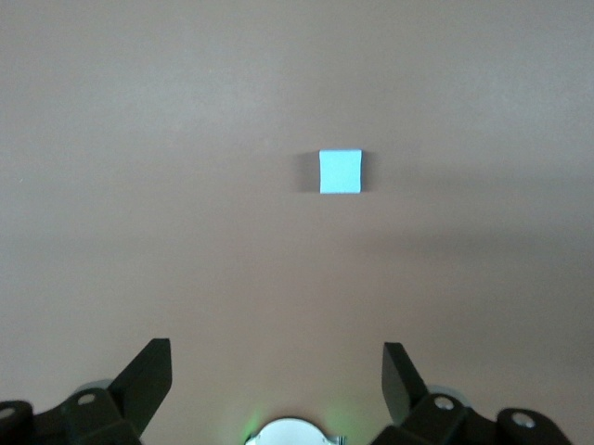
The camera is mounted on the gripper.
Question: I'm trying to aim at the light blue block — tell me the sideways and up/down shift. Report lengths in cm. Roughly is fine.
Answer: right: 7, up: 12

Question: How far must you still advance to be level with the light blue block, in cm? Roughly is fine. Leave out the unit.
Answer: 37

